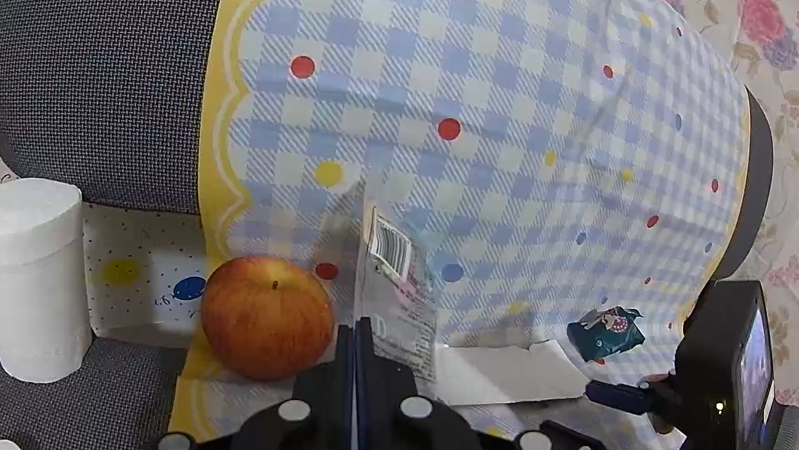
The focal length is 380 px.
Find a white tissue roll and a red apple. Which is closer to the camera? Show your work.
White tissue roll: at (26, 278), depth: about 13.6 cm
Red apple: at (266, 315), depth: about 19.7 cm
Depths: 13.6 < 19.7
Answer: white tissue roll
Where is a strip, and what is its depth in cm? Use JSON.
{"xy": [506, 374], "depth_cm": 27.1}
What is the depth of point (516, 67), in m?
0.184
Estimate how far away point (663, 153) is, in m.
0.244
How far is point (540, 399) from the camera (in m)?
0.243
